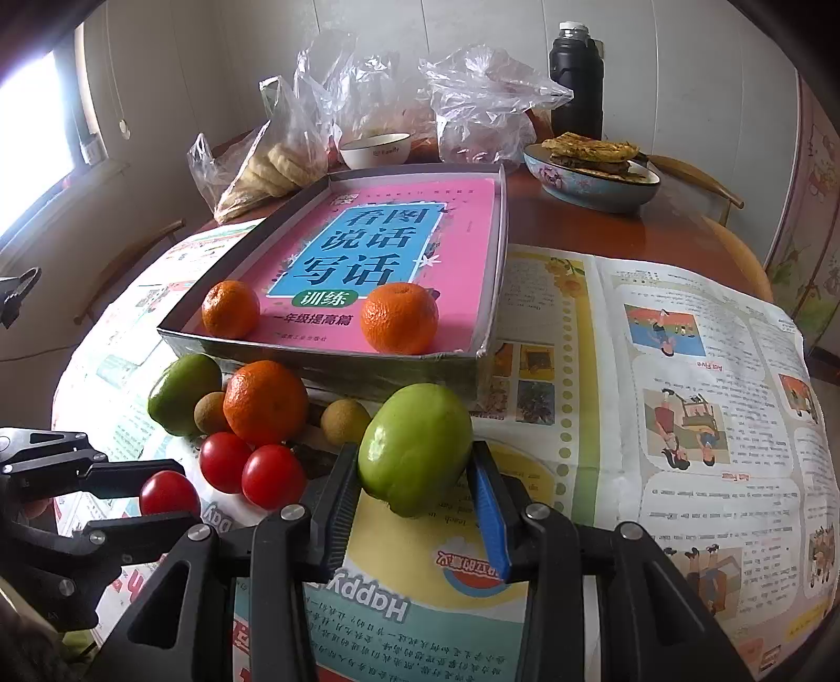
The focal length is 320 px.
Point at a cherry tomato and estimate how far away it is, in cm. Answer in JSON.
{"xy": [272, 475], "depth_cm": 11.7}
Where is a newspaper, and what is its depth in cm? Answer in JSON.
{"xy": [651, 394], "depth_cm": 14.3}
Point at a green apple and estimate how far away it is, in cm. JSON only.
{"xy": [415, 446], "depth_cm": 10.0}
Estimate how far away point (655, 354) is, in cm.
16.1
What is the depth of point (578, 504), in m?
0.116
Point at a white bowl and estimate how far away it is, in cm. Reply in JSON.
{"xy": [380, 150], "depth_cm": 39.0}
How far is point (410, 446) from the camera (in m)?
0.100
